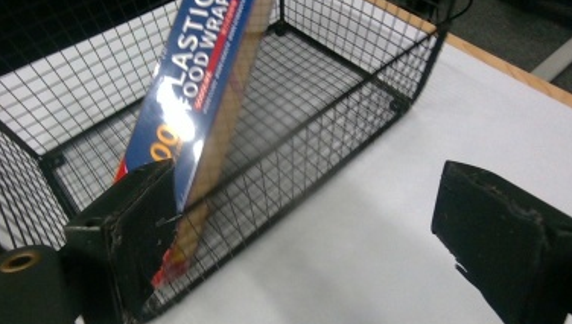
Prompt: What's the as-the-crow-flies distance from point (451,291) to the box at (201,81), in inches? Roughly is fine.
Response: 9 inches

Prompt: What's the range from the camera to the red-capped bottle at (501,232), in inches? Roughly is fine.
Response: Red-capped bottle not visible

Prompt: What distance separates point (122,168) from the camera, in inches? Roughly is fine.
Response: 8 inches

